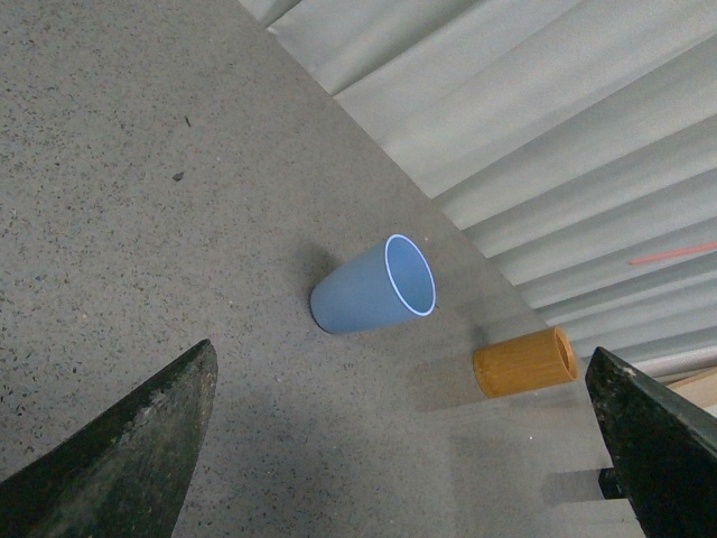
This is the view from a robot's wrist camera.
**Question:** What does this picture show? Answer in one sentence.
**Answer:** A tilted view from a gripper shows a blue cup and an orange-brown cylindrical container on a speckled grey surface, with a pale curtain behind them and dark gripper fingers at the lower edges.

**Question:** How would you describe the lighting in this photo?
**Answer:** Dim and soft, with faint shadows

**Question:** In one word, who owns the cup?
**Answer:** Unknown

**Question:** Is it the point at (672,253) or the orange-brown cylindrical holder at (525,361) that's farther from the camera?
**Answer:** the point at (672,253)

